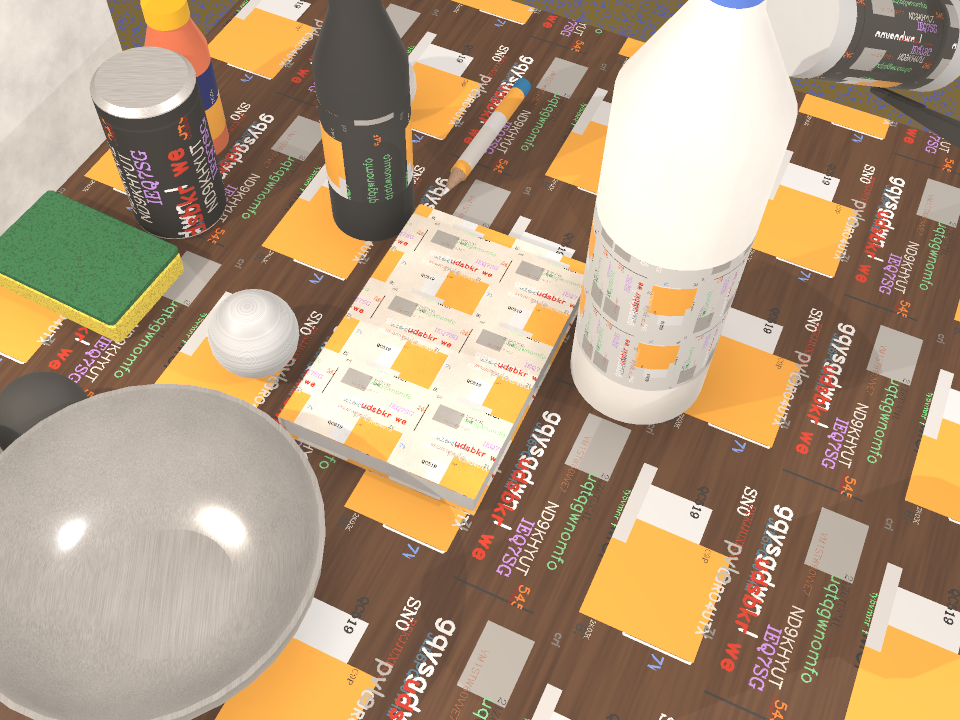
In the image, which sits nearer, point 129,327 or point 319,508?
point 319,508

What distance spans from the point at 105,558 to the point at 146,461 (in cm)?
6.0

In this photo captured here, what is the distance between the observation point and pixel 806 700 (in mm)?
585

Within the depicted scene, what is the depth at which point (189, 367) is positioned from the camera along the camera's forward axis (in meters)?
0.70

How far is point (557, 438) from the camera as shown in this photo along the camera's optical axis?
0.68m

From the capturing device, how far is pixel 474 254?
0.73 metres

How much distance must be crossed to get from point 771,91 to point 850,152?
0.38 metres

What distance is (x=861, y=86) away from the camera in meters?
1.90

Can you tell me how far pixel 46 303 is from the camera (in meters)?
0.71

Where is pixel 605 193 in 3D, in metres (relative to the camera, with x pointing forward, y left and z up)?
(0.553, -0.065, 0.086)

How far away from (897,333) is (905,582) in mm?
183

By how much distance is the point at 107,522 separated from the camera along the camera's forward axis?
625 millimetres

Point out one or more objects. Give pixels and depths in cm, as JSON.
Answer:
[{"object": "ball", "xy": [253, 333], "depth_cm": 65.3}, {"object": "sponge", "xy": [86, 265], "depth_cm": 71.3}]

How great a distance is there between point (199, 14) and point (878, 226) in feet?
5.04

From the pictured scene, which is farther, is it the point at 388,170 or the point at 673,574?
the point at 388,170

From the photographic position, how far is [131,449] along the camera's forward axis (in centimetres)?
62.6

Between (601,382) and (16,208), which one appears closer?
(601,382)

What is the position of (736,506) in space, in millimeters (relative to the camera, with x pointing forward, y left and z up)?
(651, -156, -89)
